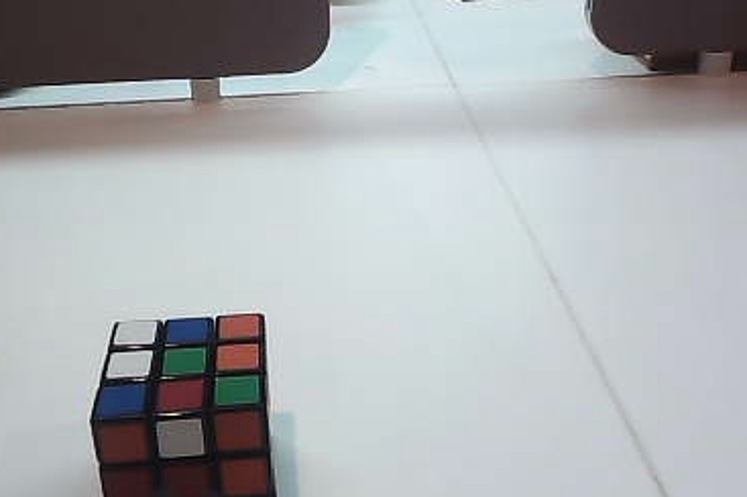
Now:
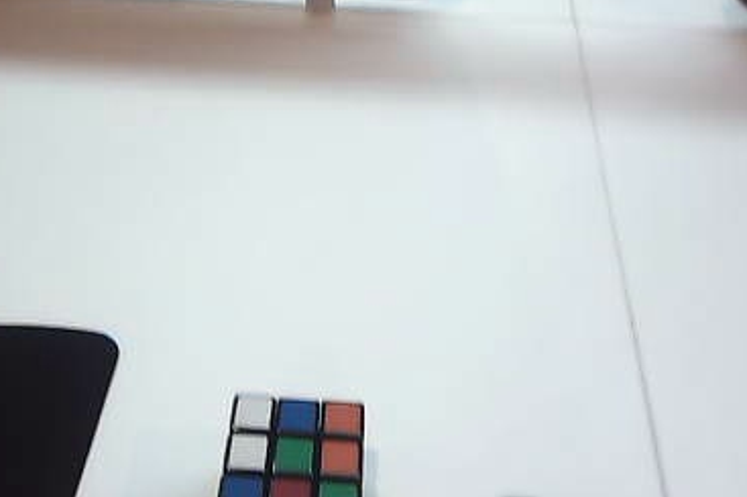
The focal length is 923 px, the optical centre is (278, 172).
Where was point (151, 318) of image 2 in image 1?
[27, 334]
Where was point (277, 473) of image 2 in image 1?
[165, 376]
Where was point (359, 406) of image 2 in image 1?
[258, 316]
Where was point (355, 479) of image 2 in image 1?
[258, 373]
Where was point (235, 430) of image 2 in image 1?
[114, 349]
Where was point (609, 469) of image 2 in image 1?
[555, 395]
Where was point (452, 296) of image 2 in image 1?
[362, 280]
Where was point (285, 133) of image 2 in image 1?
[175, 182]
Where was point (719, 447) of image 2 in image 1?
[669, 363]
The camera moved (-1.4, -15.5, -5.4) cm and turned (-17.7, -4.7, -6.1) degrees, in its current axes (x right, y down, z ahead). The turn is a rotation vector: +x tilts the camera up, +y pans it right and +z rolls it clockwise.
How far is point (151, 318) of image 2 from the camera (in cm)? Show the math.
Same point in image 1: (27, 334)
Lens distortion: small
With the camera's turn undone = (27, 334) rotated by (17.7, 4.7, 6.1) degrees = (107, 23)
Disparity in y = 23 − 318 = -295 px
Pixels from centre = 23 − 172 = -149 px
Depth = (focal length × move down − pixels from centre × move ahead) ÷ disparity = (923 × (-15.5) − (-149) × (-5.4)) ÷ (-295) = (-14306.5 − 804.6) ÷ (-295) = -15111.1 ÷ (-295) = 51.2 cm
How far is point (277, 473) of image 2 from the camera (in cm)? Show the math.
Same point in image 1: (165, 376)
Lens distortion: small
With the camera's turn undone = (165, 376) rotated by (17.7, 4.7, 6.1) degrees = (238, 79)
Disparity in y = 79 − 473 = -394 px
Pixels from centre = 79 − 172 = -93 px
Depth = (focal length × move down − pixels from centre × move ahead) ÷ disparity = (923 × (-15.5) − (-93) × (-5.4)) ÷ (-394) = (-14306.5 − 502.2) ÷ (-394) = -14808.7 ÷ (-394) = 37.6 cm
